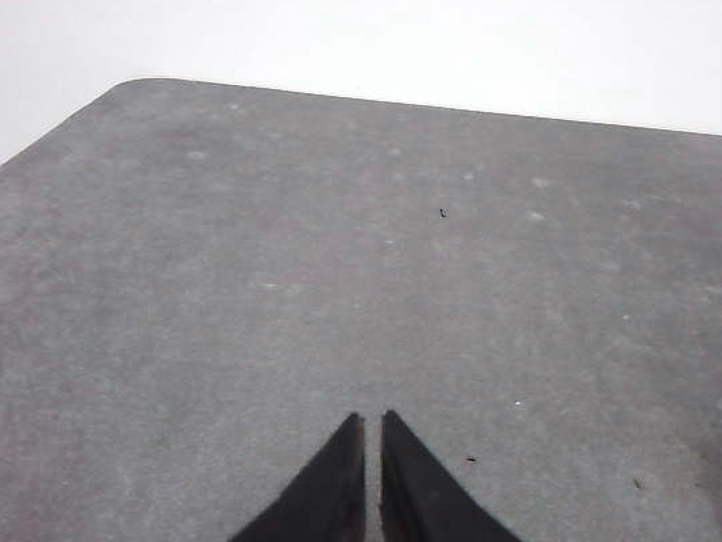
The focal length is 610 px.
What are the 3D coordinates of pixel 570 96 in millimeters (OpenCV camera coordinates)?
(238, -198, 696)

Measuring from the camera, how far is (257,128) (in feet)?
1.975

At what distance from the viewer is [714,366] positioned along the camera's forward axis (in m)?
0.342

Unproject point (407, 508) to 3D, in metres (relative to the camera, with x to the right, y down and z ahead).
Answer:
(0.007, 0.034, 0.085)

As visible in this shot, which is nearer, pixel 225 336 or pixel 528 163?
pixel 225 336

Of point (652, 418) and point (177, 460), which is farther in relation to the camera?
point (652, 418)

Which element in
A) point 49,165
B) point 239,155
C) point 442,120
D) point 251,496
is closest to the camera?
point 251,496

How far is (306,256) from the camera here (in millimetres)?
406

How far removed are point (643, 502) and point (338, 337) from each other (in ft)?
0.545

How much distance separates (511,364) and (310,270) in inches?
5.51

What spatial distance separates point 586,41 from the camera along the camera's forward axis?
26.11 inches

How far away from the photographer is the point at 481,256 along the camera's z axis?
0.426m

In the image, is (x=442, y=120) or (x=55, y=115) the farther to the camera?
(x=55, y=115)

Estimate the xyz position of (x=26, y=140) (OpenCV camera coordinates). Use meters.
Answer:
(-0.396, -0.154, 0.740)

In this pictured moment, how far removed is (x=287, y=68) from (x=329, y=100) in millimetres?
57

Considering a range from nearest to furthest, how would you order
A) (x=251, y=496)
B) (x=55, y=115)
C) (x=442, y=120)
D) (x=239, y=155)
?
(x=251, y=496) < (x=239, y=155) < (x=442, y=120) < (x=55, y=115)

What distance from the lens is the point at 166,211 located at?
0.443 metres

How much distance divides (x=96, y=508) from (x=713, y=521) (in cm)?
25.0

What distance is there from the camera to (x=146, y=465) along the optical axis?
254 mm

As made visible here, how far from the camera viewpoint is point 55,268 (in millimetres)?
370

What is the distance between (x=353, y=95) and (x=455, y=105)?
4.67 inches

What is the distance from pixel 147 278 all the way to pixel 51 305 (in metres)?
0.053

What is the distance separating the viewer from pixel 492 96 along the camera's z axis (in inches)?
27.51
